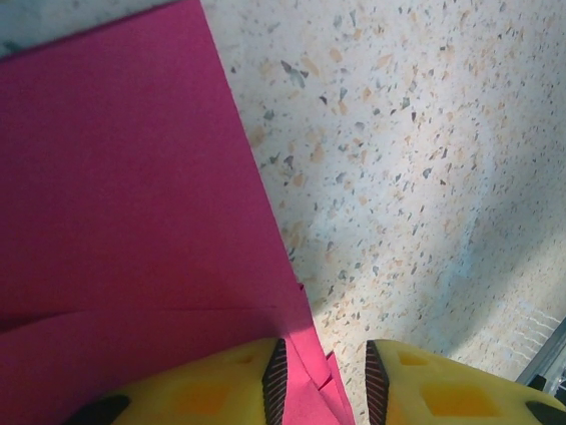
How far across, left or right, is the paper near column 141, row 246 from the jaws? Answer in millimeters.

29mm left, more or less.

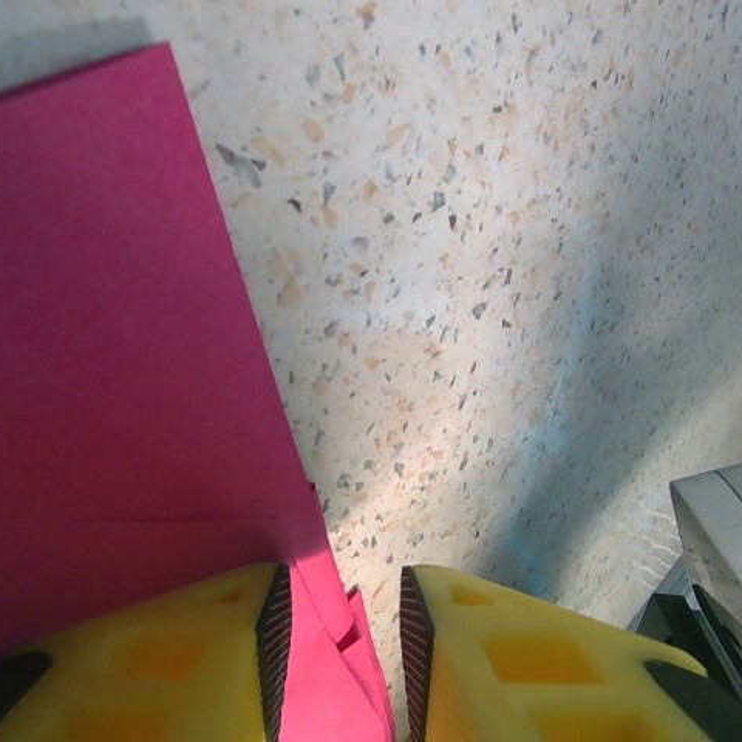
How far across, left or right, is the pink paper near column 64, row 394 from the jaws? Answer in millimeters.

27mm left, more or less.

